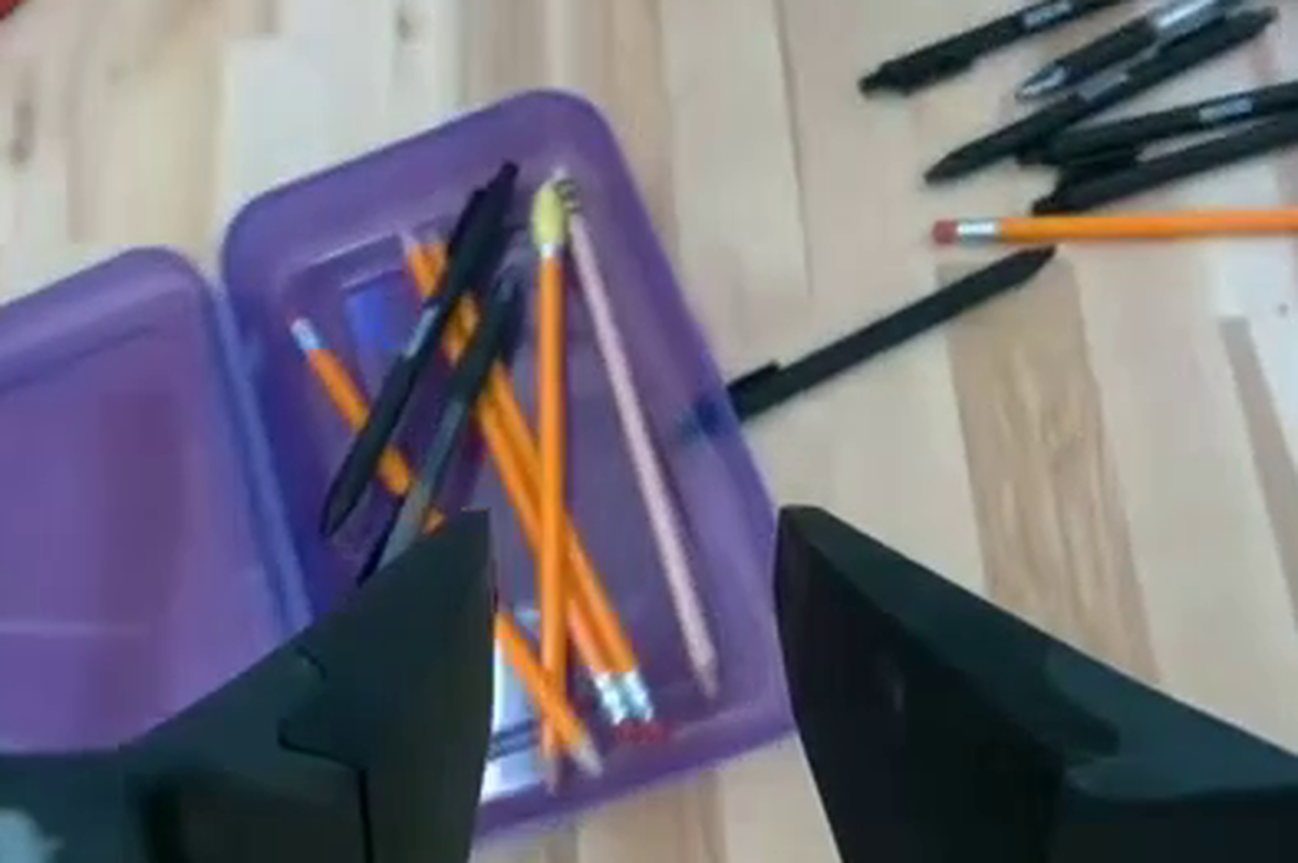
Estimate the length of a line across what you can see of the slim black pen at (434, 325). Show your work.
Physical span ≈ 14.3 cm
Opposite edges: (330, 534), (514, 166)
Span in the image = √((514 − 330)² + (534 − 166)²) = 411 px
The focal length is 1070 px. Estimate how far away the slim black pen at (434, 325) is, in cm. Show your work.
Distance from the camera = focal length × physical span ÷ span in the image = 1070 × 14.3 ÷ 411 = 37.2 cm
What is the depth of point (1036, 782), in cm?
6.1
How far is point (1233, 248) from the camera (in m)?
0.36
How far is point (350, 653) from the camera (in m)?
0.07
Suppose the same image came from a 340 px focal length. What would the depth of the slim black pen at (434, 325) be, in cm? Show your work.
Distance from the camera = focal length × physical span ÷ span in the image = 340 × 14.3 ÷ 411 = 11.8 cm
